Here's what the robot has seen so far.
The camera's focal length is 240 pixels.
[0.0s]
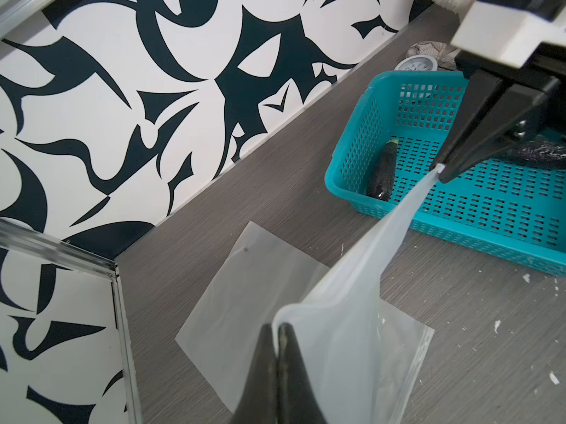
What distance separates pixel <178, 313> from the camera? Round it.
About 18 inches.
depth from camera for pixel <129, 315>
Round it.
About 19 inches.
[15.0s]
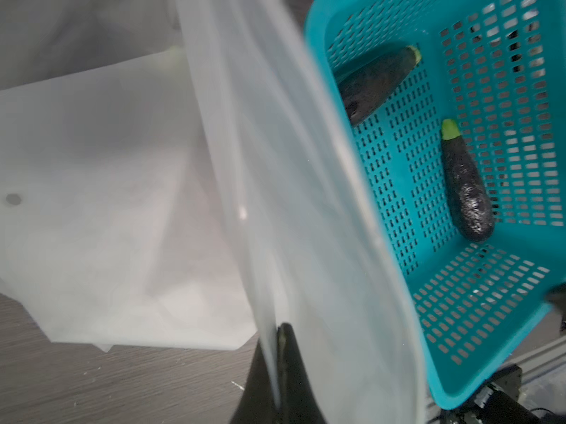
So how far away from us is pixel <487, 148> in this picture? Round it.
About 12 inches.
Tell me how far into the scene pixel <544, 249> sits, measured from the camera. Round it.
About 12 inches.
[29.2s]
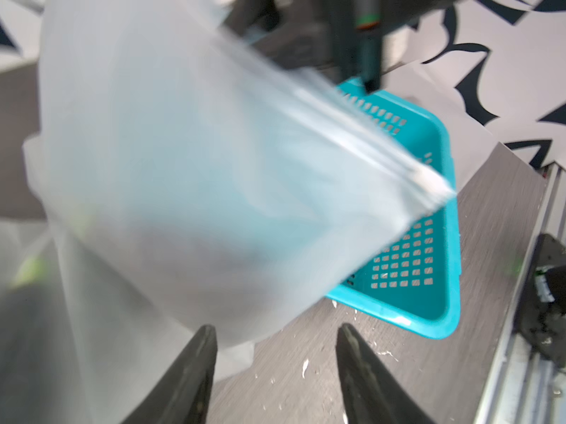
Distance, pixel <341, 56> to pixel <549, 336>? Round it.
About 19 inches.
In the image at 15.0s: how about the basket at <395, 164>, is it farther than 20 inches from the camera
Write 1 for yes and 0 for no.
0
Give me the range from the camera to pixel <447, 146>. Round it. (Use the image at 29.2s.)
About 12 inches.
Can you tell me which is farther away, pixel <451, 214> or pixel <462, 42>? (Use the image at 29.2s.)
Pixel <462, 42>.
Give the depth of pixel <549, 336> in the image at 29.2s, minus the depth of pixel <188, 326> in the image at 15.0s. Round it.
5 inches.
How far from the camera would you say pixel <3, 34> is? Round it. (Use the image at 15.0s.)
About 6 inches.
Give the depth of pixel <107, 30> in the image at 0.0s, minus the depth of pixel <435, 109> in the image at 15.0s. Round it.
2 inches.
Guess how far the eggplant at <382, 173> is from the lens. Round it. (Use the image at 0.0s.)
About 16 inches.
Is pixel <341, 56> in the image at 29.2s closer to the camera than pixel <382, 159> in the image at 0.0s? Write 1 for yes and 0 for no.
1
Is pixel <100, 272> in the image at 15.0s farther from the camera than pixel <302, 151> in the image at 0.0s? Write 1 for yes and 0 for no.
0
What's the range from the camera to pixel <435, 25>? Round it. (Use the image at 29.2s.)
About 20 inches.
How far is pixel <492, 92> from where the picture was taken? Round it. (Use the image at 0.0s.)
About 8 inches.
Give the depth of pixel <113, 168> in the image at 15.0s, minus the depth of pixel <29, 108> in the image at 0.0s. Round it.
-7 inches.
